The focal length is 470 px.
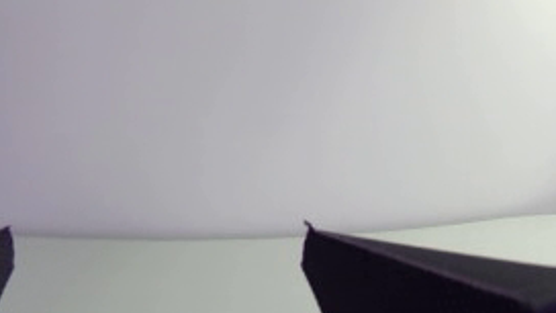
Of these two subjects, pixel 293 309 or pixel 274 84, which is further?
pixel 274 84

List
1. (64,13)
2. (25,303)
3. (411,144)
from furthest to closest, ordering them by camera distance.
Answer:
(411,144) → (64,13) → (25,303)

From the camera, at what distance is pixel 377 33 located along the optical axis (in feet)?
2.667

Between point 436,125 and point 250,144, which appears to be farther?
point 436,125

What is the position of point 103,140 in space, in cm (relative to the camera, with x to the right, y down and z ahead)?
(-28.8, -2.6, 73.0)

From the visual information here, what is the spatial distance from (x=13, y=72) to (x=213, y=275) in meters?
0.467

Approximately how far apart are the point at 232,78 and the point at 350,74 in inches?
8.38

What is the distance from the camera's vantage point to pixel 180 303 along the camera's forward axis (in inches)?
21.24

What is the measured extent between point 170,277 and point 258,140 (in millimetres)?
284

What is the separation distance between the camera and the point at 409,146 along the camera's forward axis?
33.86 inches

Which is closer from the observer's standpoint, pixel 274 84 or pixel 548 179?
pixel 274 84

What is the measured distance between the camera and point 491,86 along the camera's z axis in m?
0.891

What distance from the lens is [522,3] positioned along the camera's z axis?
0.889 meters

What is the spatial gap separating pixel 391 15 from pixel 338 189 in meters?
0.328

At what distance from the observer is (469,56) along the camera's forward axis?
86.8cm

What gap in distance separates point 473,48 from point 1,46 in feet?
2.913

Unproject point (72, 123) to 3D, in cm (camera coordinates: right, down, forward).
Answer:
(-33.8, -5.2, 71.3)

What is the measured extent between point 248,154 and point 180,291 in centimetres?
28.7

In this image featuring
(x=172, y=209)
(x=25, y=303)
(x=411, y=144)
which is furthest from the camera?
(x=411, y=144)

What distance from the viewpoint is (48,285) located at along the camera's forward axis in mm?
545

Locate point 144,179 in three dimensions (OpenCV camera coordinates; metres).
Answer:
(-0.223, 0.039, 0.756)

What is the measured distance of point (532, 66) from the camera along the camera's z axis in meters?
0.915

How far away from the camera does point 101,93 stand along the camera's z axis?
2.351 feet
